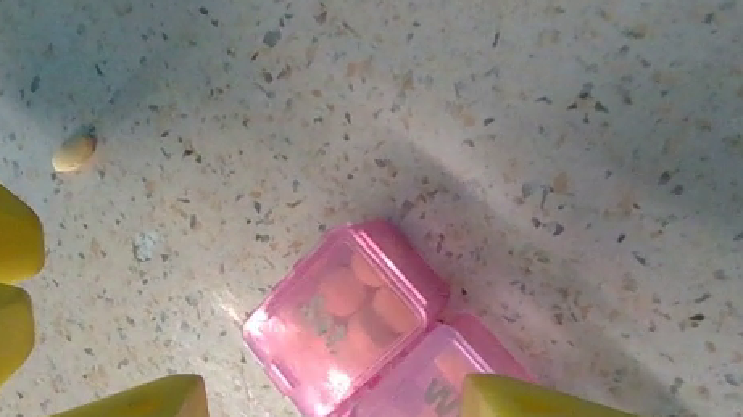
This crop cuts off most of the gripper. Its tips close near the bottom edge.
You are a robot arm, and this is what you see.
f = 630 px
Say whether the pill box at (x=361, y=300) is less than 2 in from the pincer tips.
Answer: yes
